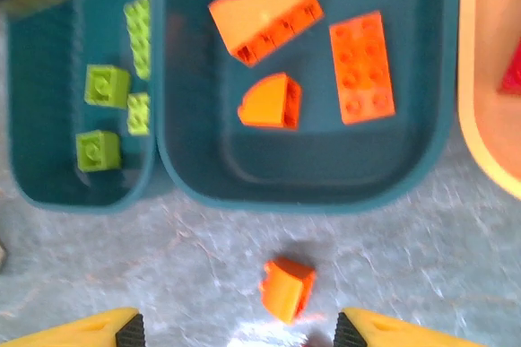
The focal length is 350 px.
Since the orange lego at x=358, y=39 won't move, the square green brick at x=99, y=145 must go to the right in the image to meet it.
If the robot picked up the orange brick at x=286, y=286, it would carry it to the square green brick at x=99, y=145 by moving it to the left in the frame.
Vertical direction in the photo, the square green brick at x=99, y=145 to the orange brick at x=286, y=286: down.
Looking at the image, the orange lego at x=358, y=39 is positioned relative to the square green brick at x=99, y=145 in this vertical direction: up.
